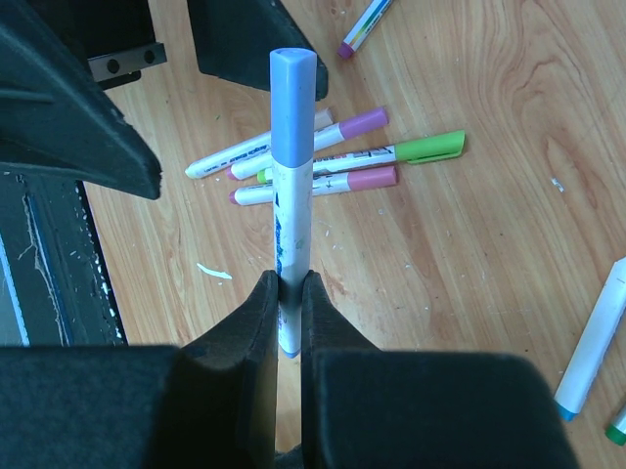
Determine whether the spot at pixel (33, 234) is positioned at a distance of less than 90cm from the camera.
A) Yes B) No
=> A) Yes
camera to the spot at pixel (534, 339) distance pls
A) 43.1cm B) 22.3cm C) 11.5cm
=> B) 22.3cm
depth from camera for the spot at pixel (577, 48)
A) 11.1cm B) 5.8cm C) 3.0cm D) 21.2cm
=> D) 21.2cm
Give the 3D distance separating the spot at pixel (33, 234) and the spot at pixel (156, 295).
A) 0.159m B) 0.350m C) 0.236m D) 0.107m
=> A) 0.159m
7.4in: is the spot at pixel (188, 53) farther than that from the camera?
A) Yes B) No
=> A) Yes
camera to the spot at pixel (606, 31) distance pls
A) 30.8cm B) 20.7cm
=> B) 20.7cm
